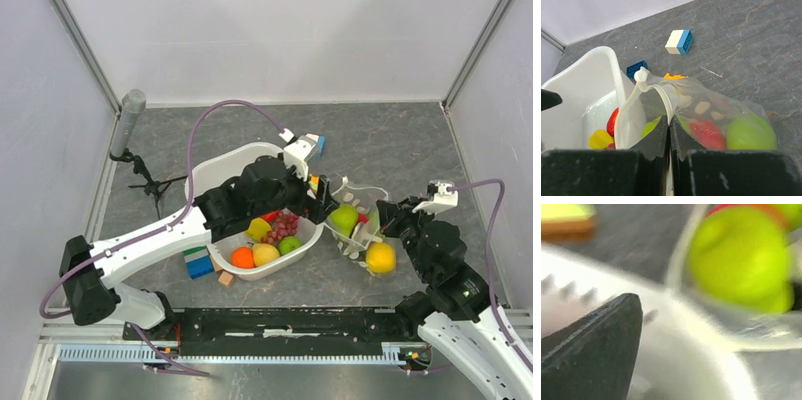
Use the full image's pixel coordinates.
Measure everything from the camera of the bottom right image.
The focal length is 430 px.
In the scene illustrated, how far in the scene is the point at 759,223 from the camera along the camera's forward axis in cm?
27.4

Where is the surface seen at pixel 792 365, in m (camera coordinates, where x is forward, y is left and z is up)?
(0.412, -0.118, -0.063)

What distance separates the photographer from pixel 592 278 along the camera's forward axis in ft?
0.83

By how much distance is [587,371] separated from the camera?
4.47 inches

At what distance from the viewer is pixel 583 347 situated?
0.11 meters

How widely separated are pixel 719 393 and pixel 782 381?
159mm

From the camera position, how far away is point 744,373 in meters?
0.26

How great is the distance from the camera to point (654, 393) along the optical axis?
0.36 metres

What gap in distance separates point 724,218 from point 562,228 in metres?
0.16

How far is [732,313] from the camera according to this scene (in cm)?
27.6

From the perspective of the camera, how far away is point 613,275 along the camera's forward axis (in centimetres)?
25.6

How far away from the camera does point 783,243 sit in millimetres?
276

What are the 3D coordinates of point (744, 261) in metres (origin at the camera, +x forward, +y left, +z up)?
(0.269, -0.046, 0.026)

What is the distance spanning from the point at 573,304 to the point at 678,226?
0.19 m

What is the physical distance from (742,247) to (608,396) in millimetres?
167

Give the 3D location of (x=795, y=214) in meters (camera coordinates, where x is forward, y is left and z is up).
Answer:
(0.351, -0.106, 0.074)
